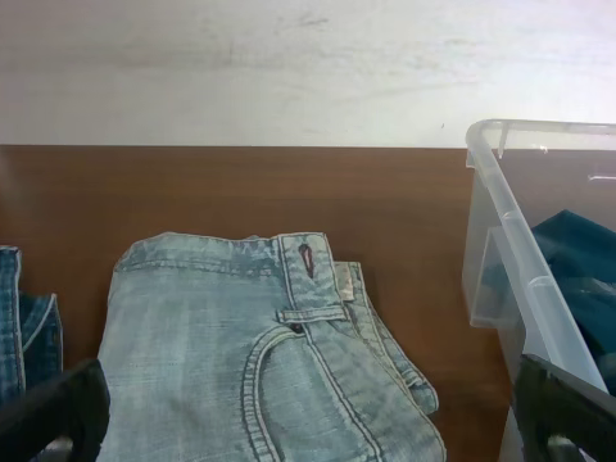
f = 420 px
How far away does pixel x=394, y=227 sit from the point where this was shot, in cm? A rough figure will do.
~45 cm

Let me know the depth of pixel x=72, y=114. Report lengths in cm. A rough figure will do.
~63 cm

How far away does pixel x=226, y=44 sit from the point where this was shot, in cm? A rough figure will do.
~56 cm

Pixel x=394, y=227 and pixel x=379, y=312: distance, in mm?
~129 mm

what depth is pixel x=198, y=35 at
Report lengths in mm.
~554 mm

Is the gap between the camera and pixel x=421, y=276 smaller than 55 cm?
yep

